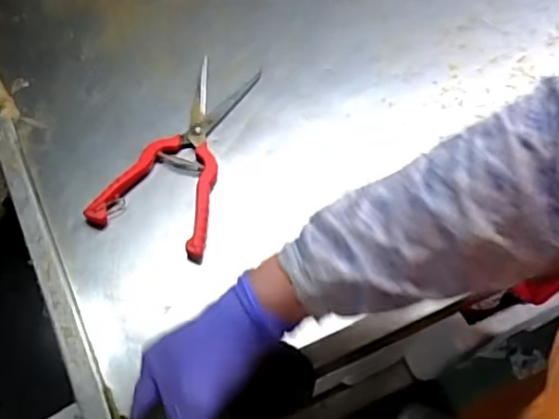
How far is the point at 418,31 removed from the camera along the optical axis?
670 mm

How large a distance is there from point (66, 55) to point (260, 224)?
28.4 cm

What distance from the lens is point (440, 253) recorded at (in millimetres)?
368

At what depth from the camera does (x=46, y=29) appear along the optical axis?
2.173 feet

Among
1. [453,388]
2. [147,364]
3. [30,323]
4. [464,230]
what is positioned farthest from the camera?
[453,388]

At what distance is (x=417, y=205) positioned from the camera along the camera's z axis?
36.8 cm

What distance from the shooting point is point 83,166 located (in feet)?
1.873

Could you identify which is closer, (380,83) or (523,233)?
(523,233)

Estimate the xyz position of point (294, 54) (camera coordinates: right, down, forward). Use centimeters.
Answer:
(1.6, -16.5, 64.8)

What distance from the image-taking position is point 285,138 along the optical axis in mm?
611

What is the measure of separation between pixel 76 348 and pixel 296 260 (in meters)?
0.207

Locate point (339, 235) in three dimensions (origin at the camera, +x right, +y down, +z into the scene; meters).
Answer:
(0.036, 0.016, 0.379)

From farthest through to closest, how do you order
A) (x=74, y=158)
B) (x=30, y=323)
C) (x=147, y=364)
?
(x=30, y=323), (x=74, y=158), (x=147, y=364)

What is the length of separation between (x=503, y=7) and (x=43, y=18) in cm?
51.7

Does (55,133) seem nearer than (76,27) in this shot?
Yes

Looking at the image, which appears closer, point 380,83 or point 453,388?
point 380,83

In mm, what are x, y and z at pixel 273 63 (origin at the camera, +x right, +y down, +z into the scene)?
(-7, -154, 638)

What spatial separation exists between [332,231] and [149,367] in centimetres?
15.6

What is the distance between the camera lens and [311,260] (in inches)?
14.89

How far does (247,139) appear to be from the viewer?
0.599m

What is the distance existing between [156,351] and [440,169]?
0.220m

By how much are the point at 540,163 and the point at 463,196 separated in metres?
0.045

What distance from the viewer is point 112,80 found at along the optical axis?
2.030 feet
